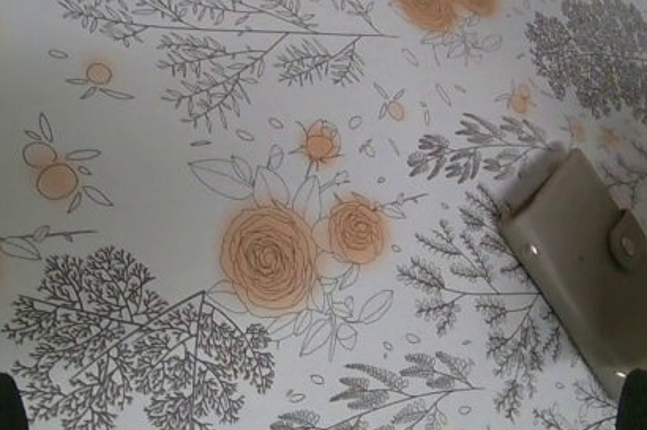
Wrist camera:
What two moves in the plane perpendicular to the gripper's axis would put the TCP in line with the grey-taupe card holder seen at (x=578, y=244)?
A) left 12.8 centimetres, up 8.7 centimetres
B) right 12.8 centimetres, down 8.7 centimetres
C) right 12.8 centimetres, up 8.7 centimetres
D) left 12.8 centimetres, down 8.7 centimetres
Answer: B
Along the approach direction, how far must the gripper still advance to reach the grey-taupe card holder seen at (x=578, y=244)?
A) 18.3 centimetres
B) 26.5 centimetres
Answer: A
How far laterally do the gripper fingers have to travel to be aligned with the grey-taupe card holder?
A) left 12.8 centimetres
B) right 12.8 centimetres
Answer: B
